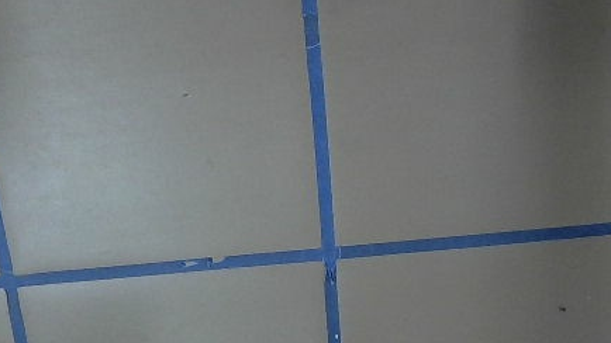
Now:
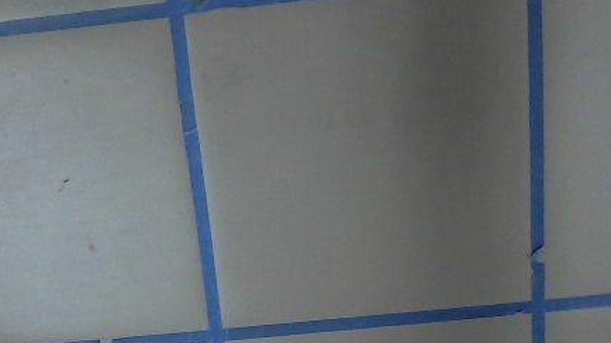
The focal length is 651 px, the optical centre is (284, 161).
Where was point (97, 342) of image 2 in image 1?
[209, 260]
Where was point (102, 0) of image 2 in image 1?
out of view
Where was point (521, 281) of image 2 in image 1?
out of view
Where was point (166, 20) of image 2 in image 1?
out of view
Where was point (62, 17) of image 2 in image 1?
out of view
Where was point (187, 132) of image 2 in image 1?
[310, 46]
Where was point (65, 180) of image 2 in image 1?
[184, 95]
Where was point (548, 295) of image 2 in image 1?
out of view
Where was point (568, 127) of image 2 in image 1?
out of view
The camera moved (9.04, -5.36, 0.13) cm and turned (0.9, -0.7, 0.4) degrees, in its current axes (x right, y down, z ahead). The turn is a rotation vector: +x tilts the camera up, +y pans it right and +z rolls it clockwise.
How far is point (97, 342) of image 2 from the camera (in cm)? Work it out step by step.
Match in image 1: (209, 260)
Lens distortion: small
Corrected for the turn = (209, 260) rotated by (-0.9, 0.7, -0.4) degrees = (218, 271)
Parallax in x = 218 - 97 = 121 px
Pixels from centre = 218 - 284 = -66 px
Depth = (focal length · move right - pixels from centre · move ahead) / parallax = (651 · 9.04 - (-66) · 0.13) / 121 = (5885.04 - (-8.58)) / 121 = 5893.62 / 121 = 48.7 cm
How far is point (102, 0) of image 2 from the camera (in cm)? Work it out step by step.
Match in image 1: out of view, so can't triangulate
Depth ≈ 43.6 cm
